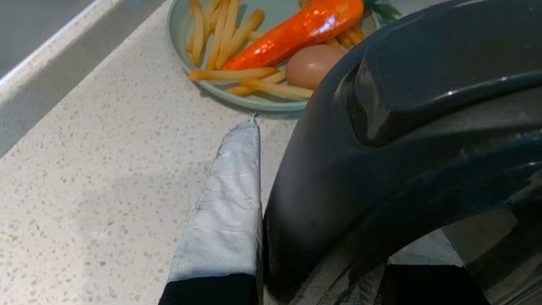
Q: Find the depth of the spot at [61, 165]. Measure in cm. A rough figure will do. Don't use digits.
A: Thirty-three centimetres
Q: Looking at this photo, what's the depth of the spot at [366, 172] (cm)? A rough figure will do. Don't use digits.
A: Eight centimetres
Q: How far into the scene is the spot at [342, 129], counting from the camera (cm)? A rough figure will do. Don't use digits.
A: Eight centimetres
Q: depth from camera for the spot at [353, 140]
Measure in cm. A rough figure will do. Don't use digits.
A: Eight centimetres
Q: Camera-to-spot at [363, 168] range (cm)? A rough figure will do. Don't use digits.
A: Eight centimetres
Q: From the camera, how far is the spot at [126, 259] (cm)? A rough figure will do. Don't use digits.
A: Twenty-nine centimetres
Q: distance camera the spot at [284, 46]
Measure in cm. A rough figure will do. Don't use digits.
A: Thirty-eight centimetres
